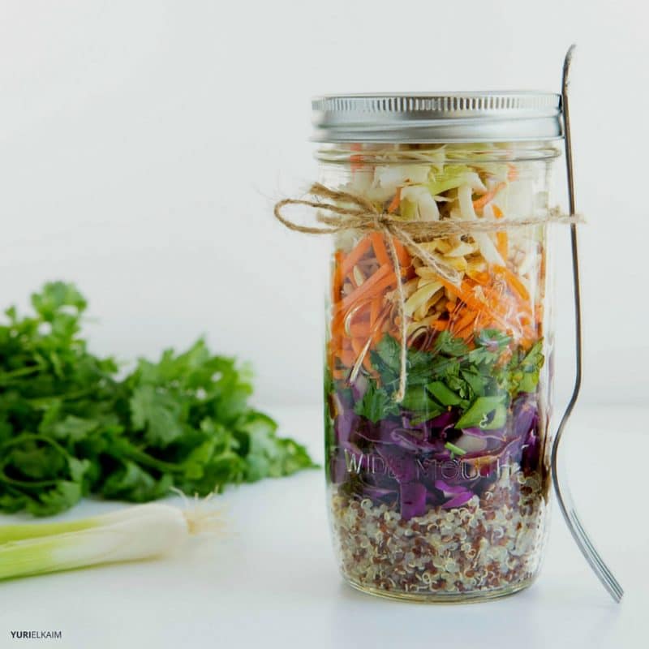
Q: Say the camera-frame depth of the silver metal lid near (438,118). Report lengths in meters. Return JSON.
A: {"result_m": 0.597}
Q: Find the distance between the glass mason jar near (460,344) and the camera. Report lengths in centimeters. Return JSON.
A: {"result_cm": 61.0}
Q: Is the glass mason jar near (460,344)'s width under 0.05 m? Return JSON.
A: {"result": false}
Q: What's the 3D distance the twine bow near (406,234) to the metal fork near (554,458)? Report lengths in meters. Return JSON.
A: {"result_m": 0.106}
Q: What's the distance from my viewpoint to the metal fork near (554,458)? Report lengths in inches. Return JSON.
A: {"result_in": 25.3}
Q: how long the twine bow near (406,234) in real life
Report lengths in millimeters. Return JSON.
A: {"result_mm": 106}
